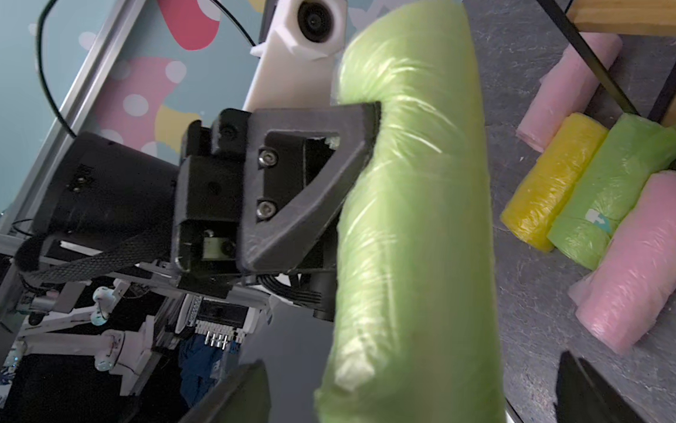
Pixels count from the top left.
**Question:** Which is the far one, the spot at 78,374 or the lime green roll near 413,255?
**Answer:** spot at 78,374

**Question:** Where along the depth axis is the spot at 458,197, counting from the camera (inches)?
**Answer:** 4.0

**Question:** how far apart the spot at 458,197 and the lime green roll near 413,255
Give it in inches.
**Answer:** 0.8

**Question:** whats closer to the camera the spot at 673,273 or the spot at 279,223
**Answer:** spot at 279,223

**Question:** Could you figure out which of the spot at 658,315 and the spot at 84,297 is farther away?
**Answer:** spot at 84,297

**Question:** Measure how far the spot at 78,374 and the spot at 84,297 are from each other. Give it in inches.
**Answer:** 29.3

